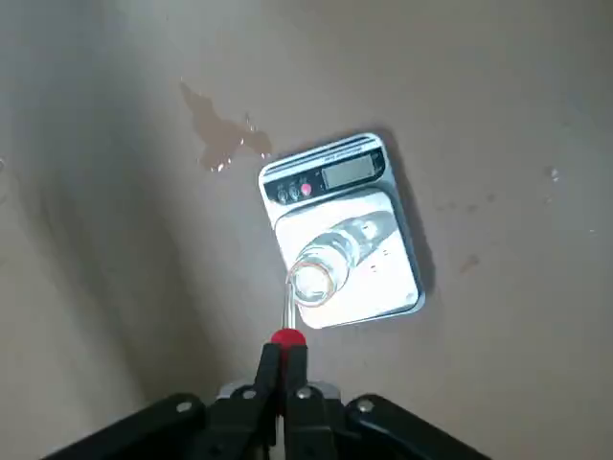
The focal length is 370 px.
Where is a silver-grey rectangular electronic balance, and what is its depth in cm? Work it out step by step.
Pixel: (397, 293)
Edge pixels: (323, 144), (357, 322)
Size in the image = √((357 − 323)² + (322 − 144)²) = 181 px
Real size ≈ 20.5 cm
Depth = focal length × real size ÷ size in the image = 370 × 20.5 ÷ 181 = 41.9 cm
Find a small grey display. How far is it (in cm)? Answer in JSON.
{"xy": [349, 172], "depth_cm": 40.0}
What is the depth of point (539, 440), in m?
0.433
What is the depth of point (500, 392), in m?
0.432
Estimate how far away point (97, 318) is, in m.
0.574
